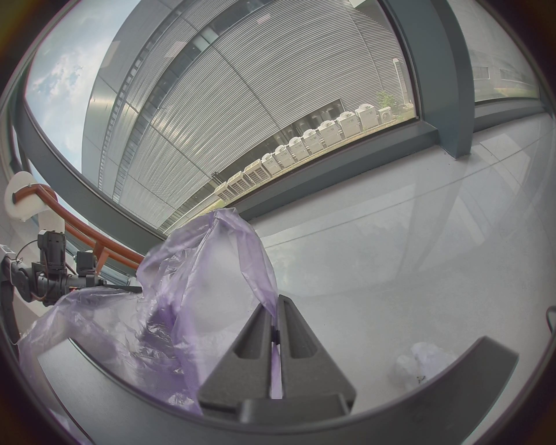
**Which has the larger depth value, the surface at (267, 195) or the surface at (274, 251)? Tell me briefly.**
That would be the surface at (267, 195).

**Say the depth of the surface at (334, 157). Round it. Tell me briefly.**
The camera is 40 cm from the surface at (334, 157).

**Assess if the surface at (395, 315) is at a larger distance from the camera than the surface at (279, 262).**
No.

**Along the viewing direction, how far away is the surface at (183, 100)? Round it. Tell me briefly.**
Close to 31 cm.

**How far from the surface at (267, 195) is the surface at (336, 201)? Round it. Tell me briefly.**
Around 22 cm.

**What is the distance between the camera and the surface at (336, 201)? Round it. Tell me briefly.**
37 cm or so.

